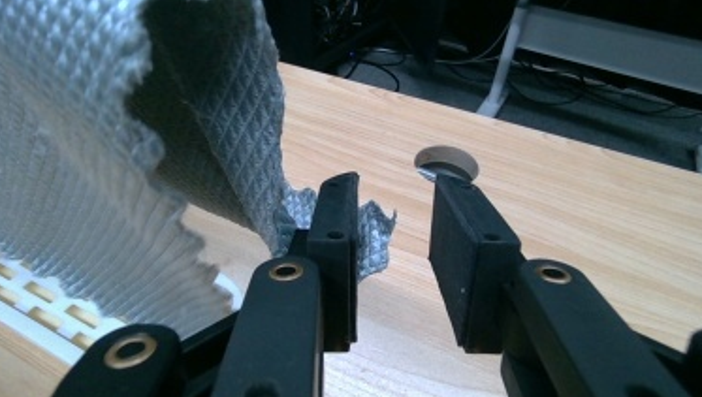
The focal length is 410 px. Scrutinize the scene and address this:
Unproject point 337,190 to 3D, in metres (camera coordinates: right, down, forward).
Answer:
(-0.003, -0.002, 0.101)

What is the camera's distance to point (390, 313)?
22.4 centimetres

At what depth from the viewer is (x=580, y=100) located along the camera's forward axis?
5.291 ft

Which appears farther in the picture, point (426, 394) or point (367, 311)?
point (367, 311)

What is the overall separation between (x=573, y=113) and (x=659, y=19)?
430 mm

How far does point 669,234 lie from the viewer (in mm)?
268

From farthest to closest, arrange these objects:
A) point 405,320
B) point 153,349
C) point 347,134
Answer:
point 347,134
point 405,320
point 153,349

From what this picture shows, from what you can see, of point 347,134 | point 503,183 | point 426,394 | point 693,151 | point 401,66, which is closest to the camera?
point 426,394

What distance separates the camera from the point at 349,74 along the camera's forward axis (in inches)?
67.78

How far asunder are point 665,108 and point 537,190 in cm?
173.6

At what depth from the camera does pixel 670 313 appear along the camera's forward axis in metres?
0.225

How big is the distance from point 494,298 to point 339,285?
3.0cm

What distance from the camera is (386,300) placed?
0.753 feet

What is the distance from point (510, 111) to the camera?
154.5cm

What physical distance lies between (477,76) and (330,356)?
1.743m

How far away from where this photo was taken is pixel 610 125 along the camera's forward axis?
149.6 cm

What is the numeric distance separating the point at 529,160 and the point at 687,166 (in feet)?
4.636

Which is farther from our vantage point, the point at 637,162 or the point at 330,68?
the point at 330,68

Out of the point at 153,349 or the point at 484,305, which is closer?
the point at 153,349

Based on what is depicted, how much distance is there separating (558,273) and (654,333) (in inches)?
8.04

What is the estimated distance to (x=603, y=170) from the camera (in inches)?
12.43

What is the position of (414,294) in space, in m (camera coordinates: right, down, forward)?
(0.037, 0.055, 0.233)

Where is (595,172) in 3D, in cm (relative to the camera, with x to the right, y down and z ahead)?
(19.2, -2.1, 31.4)
